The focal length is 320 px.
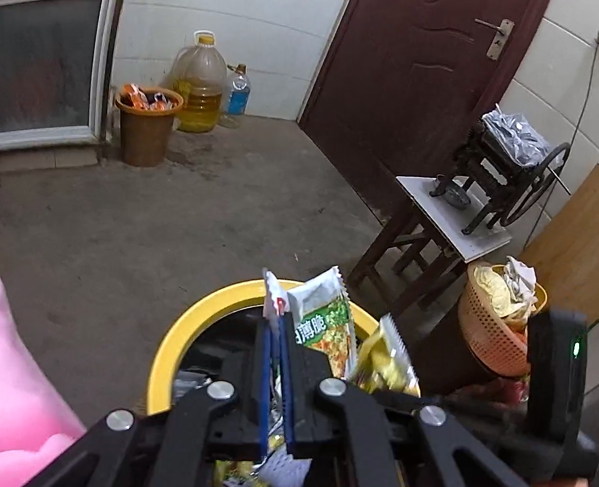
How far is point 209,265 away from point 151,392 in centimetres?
75.1

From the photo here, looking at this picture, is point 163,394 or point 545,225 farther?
point 545,225

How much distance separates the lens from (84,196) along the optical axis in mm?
930

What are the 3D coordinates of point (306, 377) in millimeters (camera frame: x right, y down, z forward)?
(2, 37, 84)

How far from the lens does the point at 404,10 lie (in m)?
1.165

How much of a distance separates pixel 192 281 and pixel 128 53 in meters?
1.219

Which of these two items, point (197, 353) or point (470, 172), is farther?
point (470, 172)

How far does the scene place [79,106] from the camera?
86.1 centimetres

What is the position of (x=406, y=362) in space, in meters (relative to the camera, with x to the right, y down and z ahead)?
(0.085, 0.092, 0.231)

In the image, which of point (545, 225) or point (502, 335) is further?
point (545, 225)

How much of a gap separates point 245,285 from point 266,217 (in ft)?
2.962

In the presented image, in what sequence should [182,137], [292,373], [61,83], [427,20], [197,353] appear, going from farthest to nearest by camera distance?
[182,137] > [427,20] > [61,83] > [197,353] > [292,373]

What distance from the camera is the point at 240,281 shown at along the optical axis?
95.3cm

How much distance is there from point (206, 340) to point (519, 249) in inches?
41.98

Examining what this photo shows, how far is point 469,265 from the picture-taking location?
78.3 centimetres

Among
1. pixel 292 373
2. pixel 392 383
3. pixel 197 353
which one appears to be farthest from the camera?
pixel 197 353

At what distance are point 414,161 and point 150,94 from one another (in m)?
1.144

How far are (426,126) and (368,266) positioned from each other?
2.220 ft

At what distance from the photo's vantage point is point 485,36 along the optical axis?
88.3 cm

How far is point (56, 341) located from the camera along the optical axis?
0.586m

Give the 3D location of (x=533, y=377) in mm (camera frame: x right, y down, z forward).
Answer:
(177, 97, 176)

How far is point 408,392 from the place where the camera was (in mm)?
215

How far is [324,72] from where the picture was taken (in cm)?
172.1
